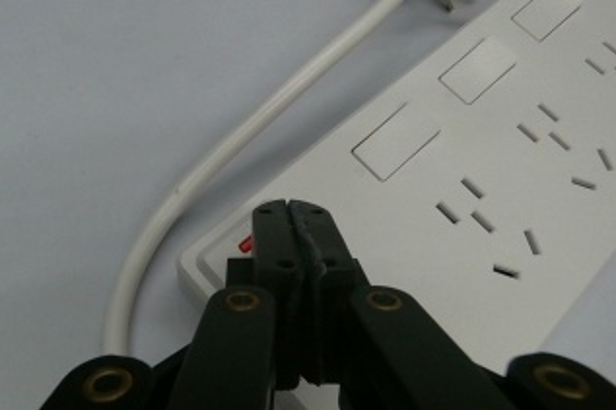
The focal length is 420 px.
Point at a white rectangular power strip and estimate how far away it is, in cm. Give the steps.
Pixel: (488, 179)
Edge pixels: (384, 89), (563, 312)
Size in pixels = √((563 - 384)² + (312 - 89)²) = 286 px
Actual size ≈ 8.6 cm
Distance from the camera = focal length · actual size / size in pixels = 420 · 8.6 / 286 = 12.6 cm
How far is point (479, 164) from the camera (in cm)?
13.3
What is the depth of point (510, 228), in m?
0.13
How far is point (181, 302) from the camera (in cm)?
13.6
